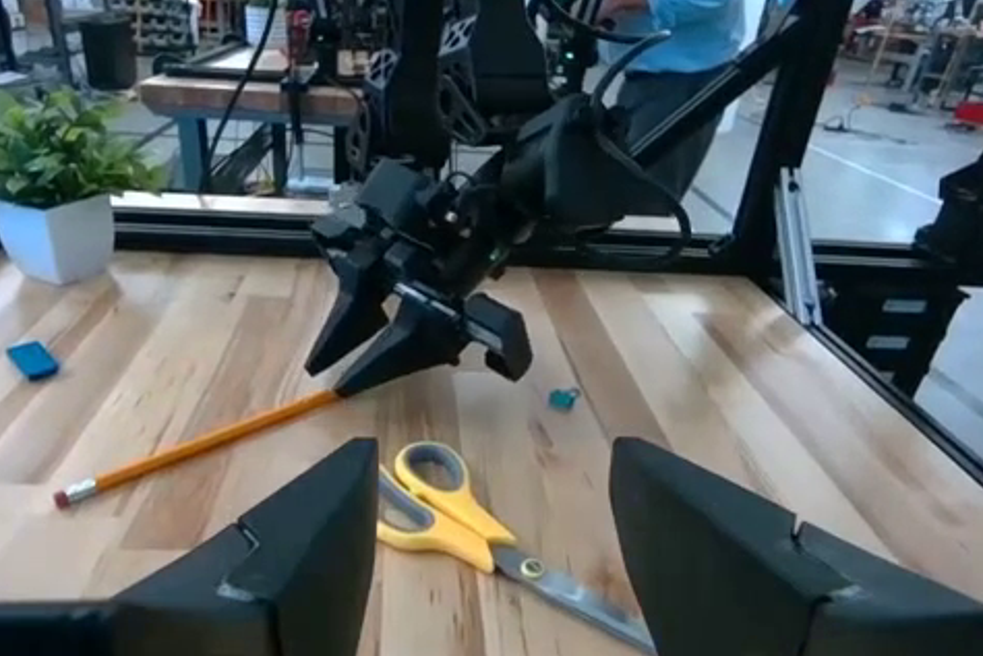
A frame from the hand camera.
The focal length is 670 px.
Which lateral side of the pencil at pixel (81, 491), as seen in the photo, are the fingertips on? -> right
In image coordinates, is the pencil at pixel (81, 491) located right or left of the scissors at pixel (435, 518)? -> left
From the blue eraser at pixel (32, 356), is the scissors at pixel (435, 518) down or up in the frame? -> down
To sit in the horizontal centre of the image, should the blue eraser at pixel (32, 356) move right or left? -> right
